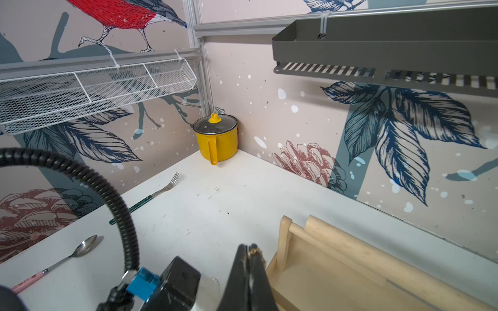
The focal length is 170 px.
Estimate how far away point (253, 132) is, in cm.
70.4
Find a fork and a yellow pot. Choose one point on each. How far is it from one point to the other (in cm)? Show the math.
Fork: pixel (172, 184), depth ≈ 58.6 cm
Yellow pot: pixel (215, 130), depth ≈ 62.3 cm
Difference in the image plane ≈ 22.2 cm
Depth difference = 62.3 − 58.6 = 3.7 cm
Straight-line distance = √(difference in the image plane² + depth difference²) = √(22.2² + 3.7²) = 22.5 cm
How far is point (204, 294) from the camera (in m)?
0.13
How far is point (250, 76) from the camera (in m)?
0.61
